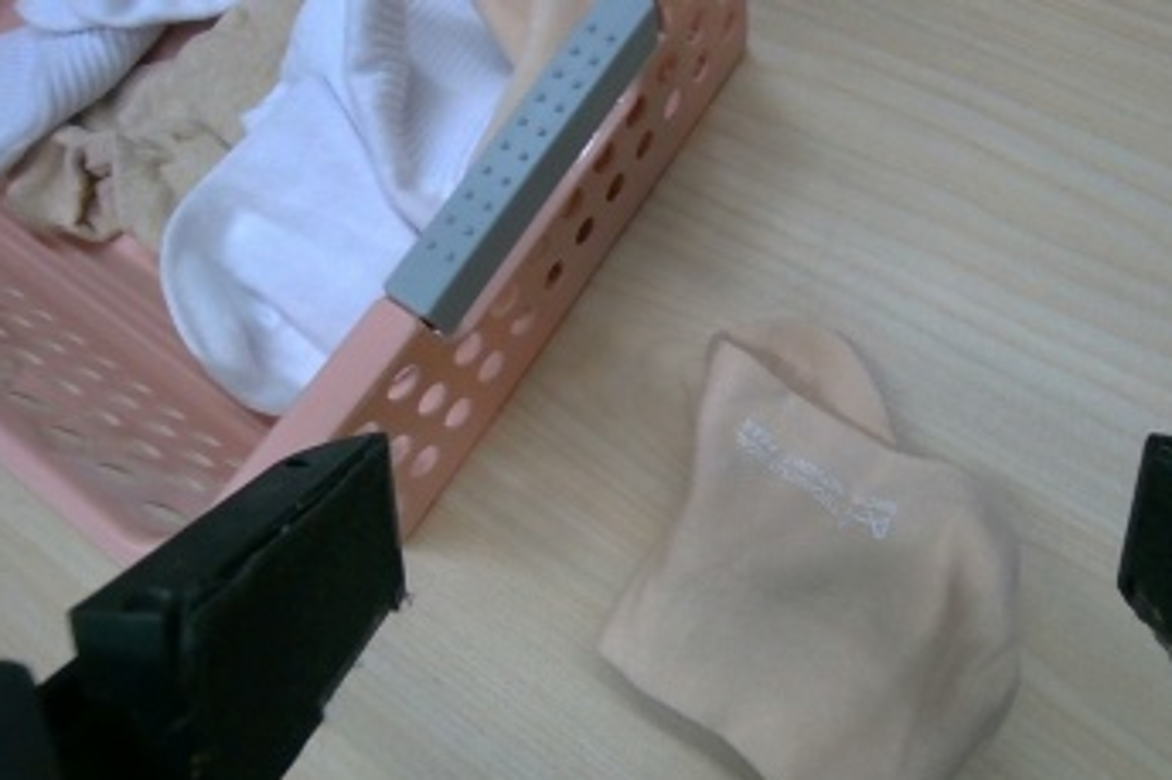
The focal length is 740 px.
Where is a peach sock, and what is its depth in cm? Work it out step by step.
Location: (809, 625)
Edge pixels: (695, 477), (999, 725)
Size in the image = √((999 - 695)² + (725 - 477)²) = 392 px
Actual size ≈ 9.1 cm
Distance from the camera = focal length · actual size / size in the image = 740 · 9.1 / 392 = 17.2 cm
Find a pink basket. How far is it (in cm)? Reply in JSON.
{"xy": [103, 417], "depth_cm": 17.6}
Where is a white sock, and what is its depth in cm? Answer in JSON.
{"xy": [42, 73], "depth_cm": 24.5}
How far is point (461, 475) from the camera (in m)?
0.214
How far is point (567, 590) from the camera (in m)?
0.202
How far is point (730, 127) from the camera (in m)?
0.231
